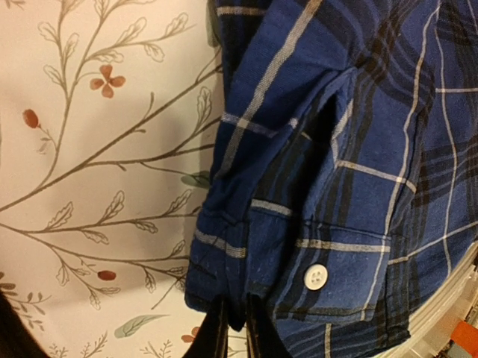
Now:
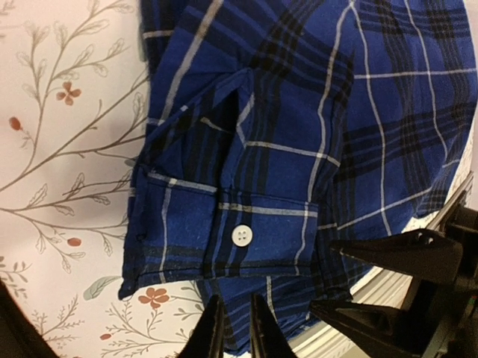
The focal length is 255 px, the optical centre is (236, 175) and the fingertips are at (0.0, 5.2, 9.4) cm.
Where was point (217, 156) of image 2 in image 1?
[299, 171]
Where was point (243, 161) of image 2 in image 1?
[328, 185]
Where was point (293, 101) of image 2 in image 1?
[383, 113]
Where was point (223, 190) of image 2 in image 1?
[304, 223]
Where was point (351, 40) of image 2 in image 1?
[433, 49]
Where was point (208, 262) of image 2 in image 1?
[270, 305]
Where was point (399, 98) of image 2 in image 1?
[469, 116]
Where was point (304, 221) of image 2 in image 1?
[380, 258]
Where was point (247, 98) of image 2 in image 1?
[345, 105]
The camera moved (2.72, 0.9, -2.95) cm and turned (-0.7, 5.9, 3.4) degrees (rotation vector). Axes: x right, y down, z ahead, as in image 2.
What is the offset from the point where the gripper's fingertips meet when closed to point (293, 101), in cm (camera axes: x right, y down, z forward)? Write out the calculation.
Match in image 1: (383, 113)
Lens distortion: too large to triangulate
Depth ~ 15.1 cm
Right of the camera ~ 3.6 cm
Down from the camera ~ -4.6 cm
Offset = (right, down, depth) - fingertips = (3.6, -4.6, 15.1) - (0.0, 5.2, 9.4) = (3.6, -9.8, 5.7) cm
Between the fingers? no
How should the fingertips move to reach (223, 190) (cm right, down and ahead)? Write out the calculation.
Match in image 1: (304, 223)
Lens distortion: small
With the camera's turn undone = (304, 223) rotated by (0.7, -5.9, -3.4) degrees = (279, 216)
Shift in x = 279 - 223 = 56 px
Pixels from centre = 279 - 236 = 43 px
Depth = (focal length * move right - pixels from centre * move ahead) / shift = (255 * 2.72 - 43 * (-2.95)) / 56 = (693.6 - (-126.85)) / 56 = 820.45 / 56 = 14.7 cm
Right of the camera = (x - centre x) * depth / focal length = (223 - 236) * 14.7 / 255 = -0.7 cm
Down from the camera = (y - centre y) * depth / focal length = (190 - 175) * 14.7 / 255 = 0.9 cm
Offset = (right, down, depth) - fingertips = (-0.7, 0.9, 14.7) - (0.0, 5.2, 9.4) = (-0.7, -4.3, 5.3) cm
Between the fingers? no
